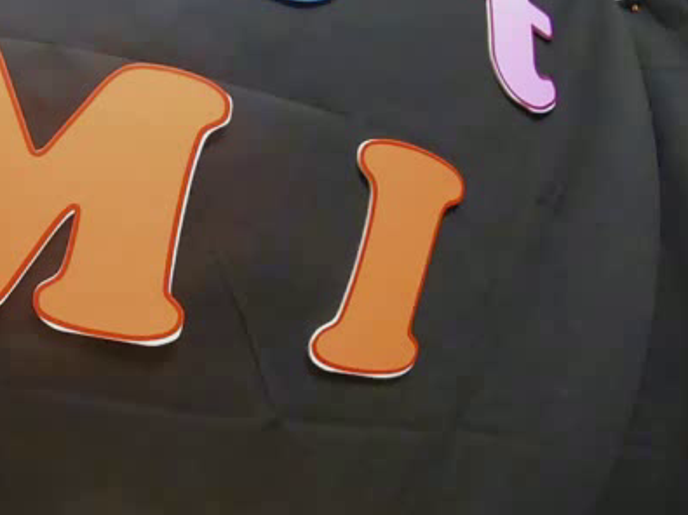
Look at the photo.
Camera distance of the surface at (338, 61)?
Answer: Approximately 61 centimetres
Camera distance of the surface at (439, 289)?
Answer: Approximately 69 centimetres
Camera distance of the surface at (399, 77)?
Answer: Approximately 65 centimetres
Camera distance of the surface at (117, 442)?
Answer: Approximately 51 centimetres
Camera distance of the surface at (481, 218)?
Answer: Approximately 72 centimetres
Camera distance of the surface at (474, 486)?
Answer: Approximately 77 centimetres
